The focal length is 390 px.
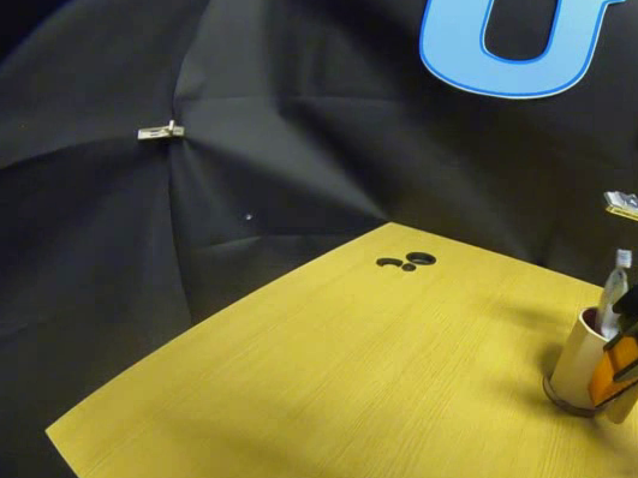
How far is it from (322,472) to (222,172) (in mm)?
667

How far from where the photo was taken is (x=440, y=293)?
53.7 cm

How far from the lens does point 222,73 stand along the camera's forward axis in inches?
29.17

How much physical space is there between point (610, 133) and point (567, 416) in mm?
518

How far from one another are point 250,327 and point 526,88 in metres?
0.592

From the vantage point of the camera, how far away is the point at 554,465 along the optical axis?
0.745 ft

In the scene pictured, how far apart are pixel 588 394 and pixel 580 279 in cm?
41.2

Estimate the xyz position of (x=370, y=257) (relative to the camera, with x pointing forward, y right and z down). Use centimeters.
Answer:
(65.5, 8.8, 3.6)

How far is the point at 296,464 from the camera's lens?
0.261 m

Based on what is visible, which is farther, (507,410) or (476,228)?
(476,228)

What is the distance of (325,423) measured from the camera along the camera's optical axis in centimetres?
30.4

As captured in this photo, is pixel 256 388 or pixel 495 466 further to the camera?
pixel 256 388

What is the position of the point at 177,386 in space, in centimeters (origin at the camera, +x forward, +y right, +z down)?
(35.3, -15.7, 15.0)

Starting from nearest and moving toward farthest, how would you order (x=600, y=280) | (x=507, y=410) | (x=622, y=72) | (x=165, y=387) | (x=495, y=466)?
(x=495, y=466)
(x=507, y=410)
(x=165, y=387)
(x=622, y=72)
(x=600, y=280)

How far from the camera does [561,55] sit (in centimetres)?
49.2

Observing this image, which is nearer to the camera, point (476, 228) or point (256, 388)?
point (256, 388)

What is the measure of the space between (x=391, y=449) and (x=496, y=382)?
15.6 centimetres

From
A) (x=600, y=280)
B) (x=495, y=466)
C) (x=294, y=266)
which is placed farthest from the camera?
(x=294, y=266)

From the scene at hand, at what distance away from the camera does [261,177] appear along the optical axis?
0.801 metres

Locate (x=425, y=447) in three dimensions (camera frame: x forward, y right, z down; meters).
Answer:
(0.269, 0.078, 0.197)

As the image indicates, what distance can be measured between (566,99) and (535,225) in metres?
0.277

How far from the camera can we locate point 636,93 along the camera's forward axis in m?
0.434

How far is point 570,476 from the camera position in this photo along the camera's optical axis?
0.212m
